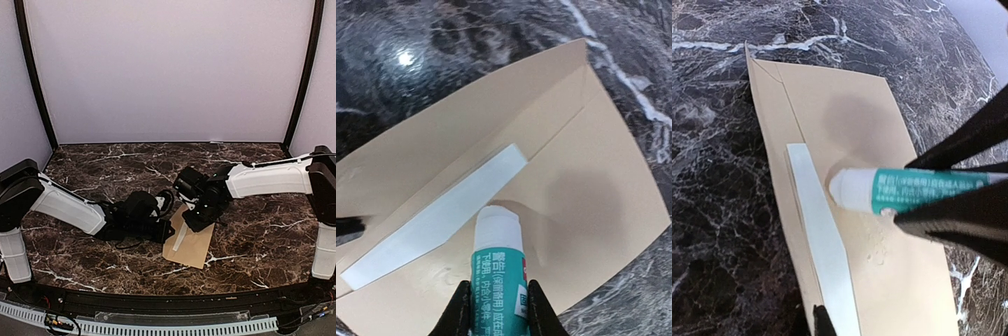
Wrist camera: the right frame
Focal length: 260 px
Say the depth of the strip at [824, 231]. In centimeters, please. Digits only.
12.3
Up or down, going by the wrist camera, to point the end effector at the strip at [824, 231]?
up
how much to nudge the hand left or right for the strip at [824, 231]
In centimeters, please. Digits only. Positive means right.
0.6
